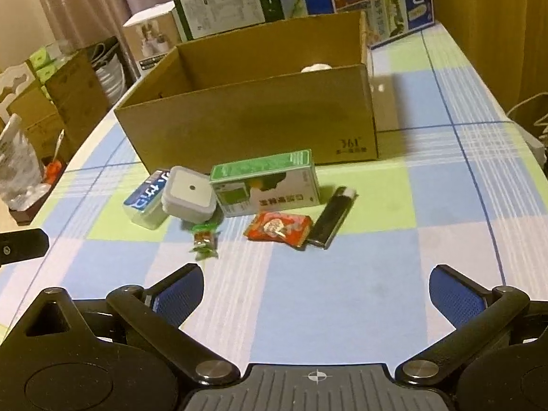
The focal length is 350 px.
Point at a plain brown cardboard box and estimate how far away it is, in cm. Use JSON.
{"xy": [232, 95], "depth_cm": 38.5}
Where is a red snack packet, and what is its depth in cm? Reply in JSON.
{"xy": [290, 230], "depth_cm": 35.8}
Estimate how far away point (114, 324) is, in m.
0.075
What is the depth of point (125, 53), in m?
1.595
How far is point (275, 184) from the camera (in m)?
0.378
